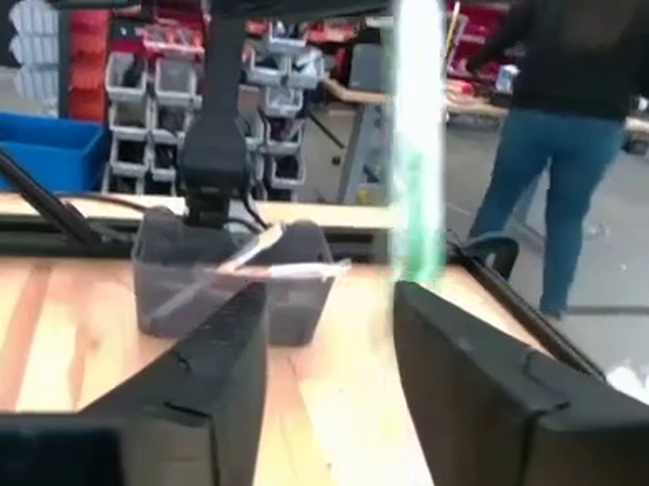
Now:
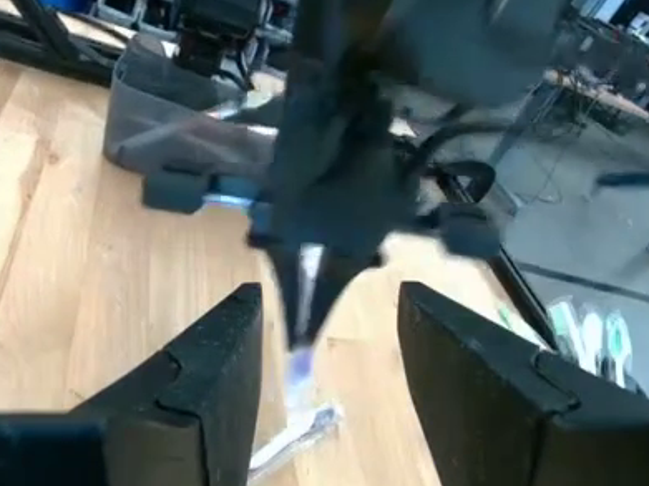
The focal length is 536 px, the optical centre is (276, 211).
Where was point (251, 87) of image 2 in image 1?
[262, 225]
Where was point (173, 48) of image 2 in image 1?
[183, 208]
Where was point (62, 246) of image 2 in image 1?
hidden
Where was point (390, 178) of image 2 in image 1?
moved
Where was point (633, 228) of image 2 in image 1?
out of view
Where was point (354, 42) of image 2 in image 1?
moved
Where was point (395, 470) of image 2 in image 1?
out of view
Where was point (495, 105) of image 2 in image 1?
moved
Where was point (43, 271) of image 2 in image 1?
hidden
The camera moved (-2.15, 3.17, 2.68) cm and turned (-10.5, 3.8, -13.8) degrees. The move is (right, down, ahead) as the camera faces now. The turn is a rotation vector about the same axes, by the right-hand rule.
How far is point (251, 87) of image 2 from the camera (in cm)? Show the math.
In image 1: (262, 225)
Lens distortion: small
Corrected for the turn = (262, 225) rotated by (10.5, -3.8, 13.8) degrees = (235, 119)
Shift in y = 119 - 87 = 32 px
Pixels from centre = 119 - 211 = -92 px
Depth = (focal length * move down - pixels from centre * move ahead) / shift = (536 * 3.17 - (-92) * 2.68) / 32 = (1699.12 - (-246.56)) / 32 = 1945.68 / 32 = 60.8 cm
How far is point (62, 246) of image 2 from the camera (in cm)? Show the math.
In image 1: hidden, so can't triangulate
Depth by eye: about 38.9 cm
